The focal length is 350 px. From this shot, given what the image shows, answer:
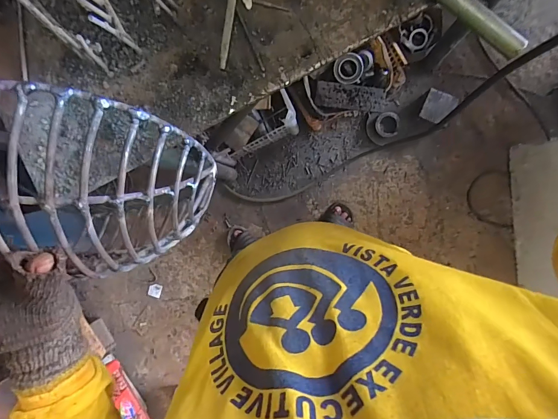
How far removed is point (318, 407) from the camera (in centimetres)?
20.4

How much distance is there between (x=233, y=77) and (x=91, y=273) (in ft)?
0.877

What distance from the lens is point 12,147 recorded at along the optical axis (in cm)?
22.3

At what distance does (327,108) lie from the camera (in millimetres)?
1109

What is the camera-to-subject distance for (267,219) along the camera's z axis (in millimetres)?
1331

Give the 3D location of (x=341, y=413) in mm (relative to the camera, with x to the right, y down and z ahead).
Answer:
(36, 115, 199)

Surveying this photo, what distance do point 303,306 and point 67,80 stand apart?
1.340ft

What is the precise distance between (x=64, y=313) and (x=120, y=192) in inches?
4.91

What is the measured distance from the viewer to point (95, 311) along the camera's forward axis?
140.5 centimetres

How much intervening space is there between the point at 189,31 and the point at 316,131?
859 mm

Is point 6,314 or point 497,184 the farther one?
point 497,184

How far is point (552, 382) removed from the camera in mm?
177

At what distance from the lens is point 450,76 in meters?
1.213

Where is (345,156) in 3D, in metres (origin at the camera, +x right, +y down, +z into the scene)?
(0.243, -0.192, 1.281)

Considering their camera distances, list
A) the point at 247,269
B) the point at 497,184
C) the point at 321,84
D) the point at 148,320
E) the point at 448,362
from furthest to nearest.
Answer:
the point at 148,320, the point at 497,184, the point at 321,84, the point at 247,269, the point at 448,362

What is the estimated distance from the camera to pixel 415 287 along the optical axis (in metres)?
0.261

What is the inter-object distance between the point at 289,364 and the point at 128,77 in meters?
0.388

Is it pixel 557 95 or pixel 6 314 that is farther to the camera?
pixel 557 95

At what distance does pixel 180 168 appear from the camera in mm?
282

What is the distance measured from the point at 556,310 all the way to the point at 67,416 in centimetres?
37.9

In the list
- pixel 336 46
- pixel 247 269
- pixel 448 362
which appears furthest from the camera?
pixel 336 46

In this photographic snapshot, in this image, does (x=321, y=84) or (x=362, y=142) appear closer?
(x=321, y=84)

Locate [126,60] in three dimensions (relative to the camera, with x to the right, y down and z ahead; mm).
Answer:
(-188, -184, 435)
